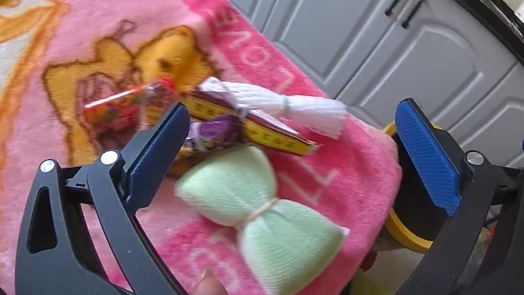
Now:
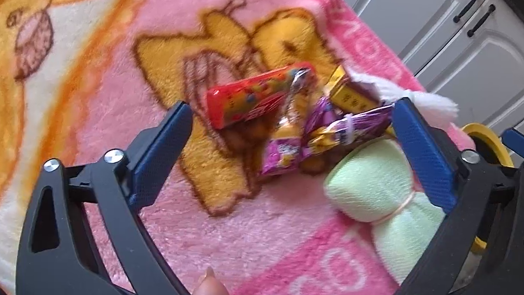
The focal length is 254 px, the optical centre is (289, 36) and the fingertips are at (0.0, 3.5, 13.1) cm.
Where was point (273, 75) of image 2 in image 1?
[134, 90]
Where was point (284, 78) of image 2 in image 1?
[140, 92]
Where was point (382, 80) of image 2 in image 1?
[254, 88]
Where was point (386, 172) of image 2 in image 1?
[236, 178]
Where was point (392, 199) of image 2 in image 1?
[242, 205]
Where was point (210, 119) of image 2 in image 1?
[92, 129]
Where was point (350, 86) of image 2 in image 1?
[199, 96]
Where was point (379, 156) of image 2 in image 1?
[231, 163]
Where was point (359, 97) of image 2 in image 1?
[214, 106]
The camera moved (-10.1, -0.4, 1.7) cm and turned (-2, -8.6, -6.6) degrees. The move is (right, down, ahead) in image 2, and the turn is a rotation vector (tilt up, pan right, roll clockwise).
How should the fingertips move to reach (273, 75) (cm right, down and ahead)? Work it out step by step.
Match in image 1: (134, 90)
Lens distortion: too large to triangulate
Estimated depth ≈ 19.2 cm
Right of the camera = (x - centre x) × depth / focal length = (273 - 289) × 19.2 / 254 = -1.2 cm
Down from the camera = (y - centre y) × depth / focal length = (75 - 36) × 19.2 / 254 = 2.9 cm
From the fingertips = (right, down, depth) - fingertips = (-1.2, 2.9, 19.2) - (0.0, 3.5, 13.1) = (-1.2, -0.6, 6.1) cm
Between the fingers? no
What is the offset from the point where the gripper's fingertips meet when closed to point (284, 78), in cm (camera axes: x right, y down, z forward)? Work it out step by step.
Match in image 1: (140, 92)
Lens distortion: too large to triangulate
Estimated depth ≈ 19.4 cm
Right of the camera = (x - centre x) × depth / focal length = (284 - 289) × 19.4 / 254 = -0.4 cm
Down from the camera = (y - centre y) × depth / focal length = (78 - 36) × 19.4 / 254 = 3.2 cm
From the fingertips = (right, down, depth) - fingertips = (-0.4, 3.2, 19.4) - (0.0, 3.5, 13.1) = (-0.4, -0.3, 6.3) cm
Between the fingers? no
